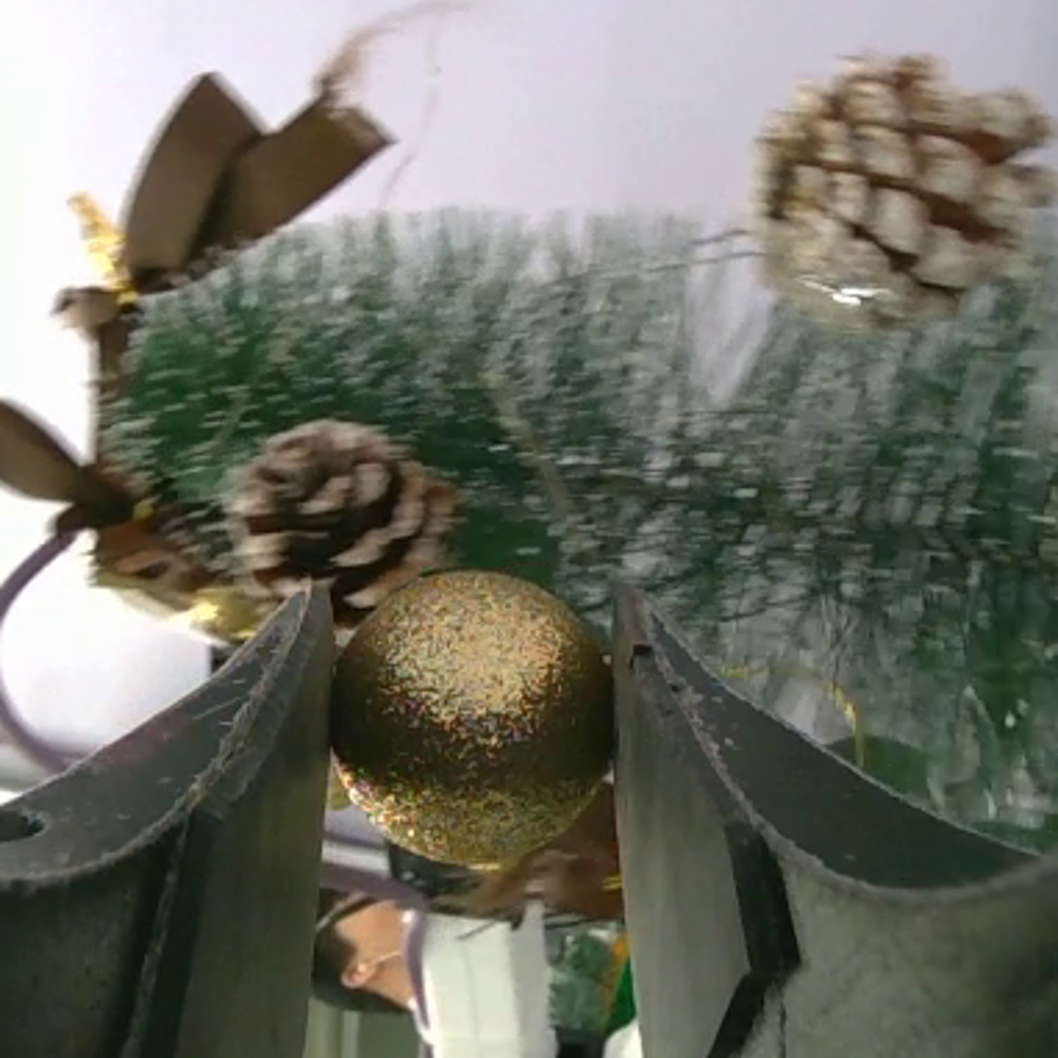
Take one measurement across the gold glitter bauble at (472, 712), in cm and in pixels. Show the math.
Actual size ≈ 3.5 cm
Edges: (472, 573), (472, 865)
Size in pixels = 865 - 573 = 292 px
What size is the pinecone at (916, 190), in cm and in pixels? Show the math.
Actual size ≈ 4.4 cm
Edges: (759, 190), (1056, 190)
Size in pixels = 1056 - 759 = 297 px
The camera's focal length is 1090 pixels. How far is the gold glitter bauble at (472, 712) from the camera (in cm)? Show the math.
Distance from the camera = focal length * actual size / size in pixels = 1090 * 3.5 / 292 = 13.1 cm
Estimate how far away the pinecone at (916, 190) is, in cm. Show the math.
Distance from the camera = focal length * actual size / size in pixels = 1090 * 4.4 / 297 = 16.1 cm
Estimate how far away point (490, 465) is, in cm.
22.4
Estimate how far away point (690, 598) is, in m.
0.214
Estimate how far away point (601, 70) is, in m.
0.683
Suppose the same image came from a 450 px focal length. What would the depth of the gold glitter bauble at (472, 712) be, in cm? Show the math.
Distance from the camera = focal length * actual size / size in pixels = 450 * 3.5 / 292 = 5.4 cm
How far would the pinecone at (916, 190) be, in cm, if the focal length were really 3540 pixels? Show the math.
Distance from the camera = focal length * actual size / size in pixels = 3540 * 4.4 / 297 = 52.4 cm
